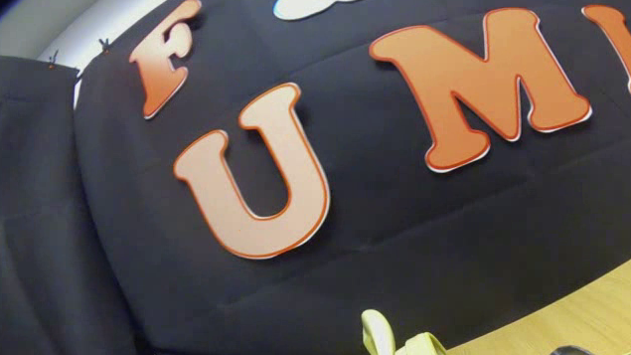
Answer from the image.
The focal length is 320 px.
Query: Could you estimate how far the surface at column 566, row 328 is from the camera in centimeters? Reply in plain English.
Result: Maybe 41.3 centimetres.
Query: Depth of the surface at column 275, row 240 from the viewer in centimeters? Reply in plain English.
Result: It's roughly 61.8 centimetres from the lens.
Query: Tell me if the surface at column 130, row 114 is farther away than the surface at column 343, row 264. True or false?
Result: true
